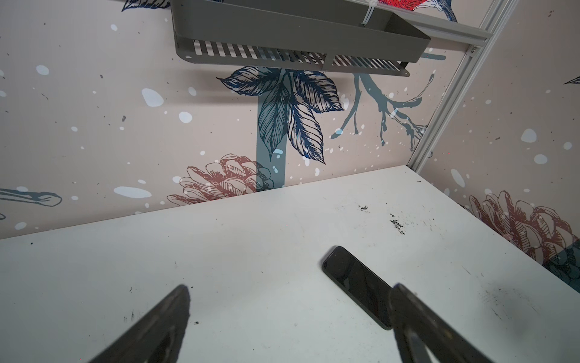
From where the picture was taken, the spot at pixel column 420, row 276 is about 436 millimeters away.
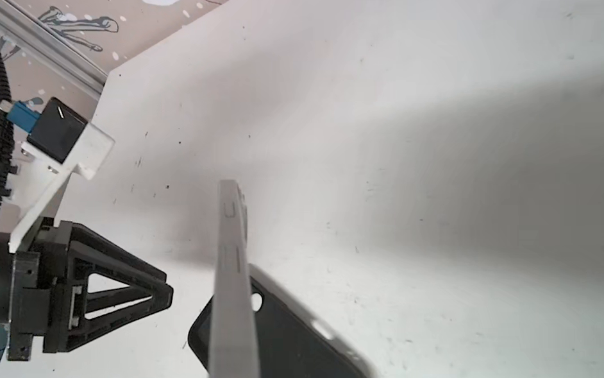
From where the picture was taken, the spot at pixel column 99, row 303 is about 279 millimeters away.
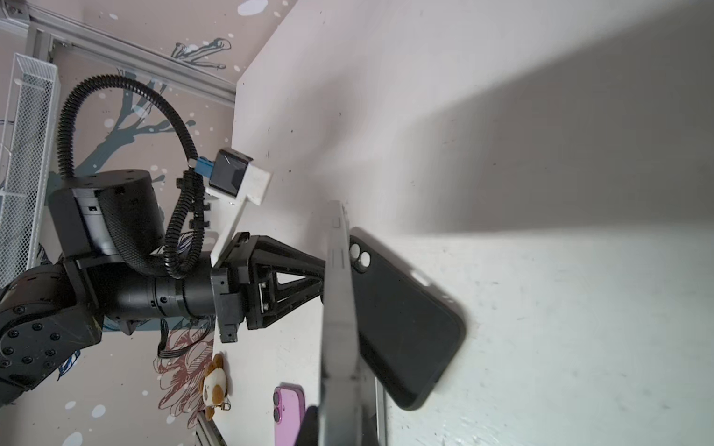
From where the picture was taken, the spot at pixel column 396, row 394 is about 239 millimeters away.
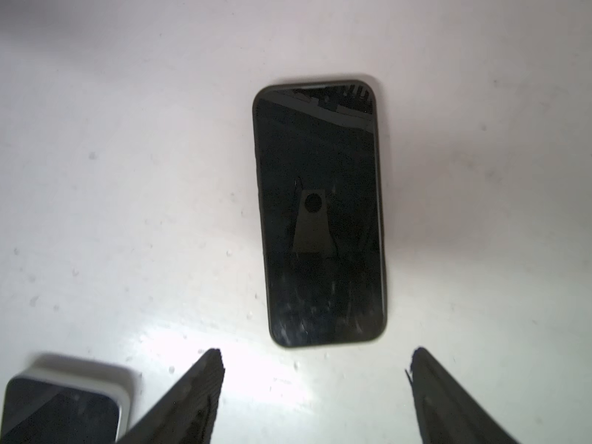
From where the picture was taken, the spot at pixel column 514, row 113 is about 148 millimeters away.
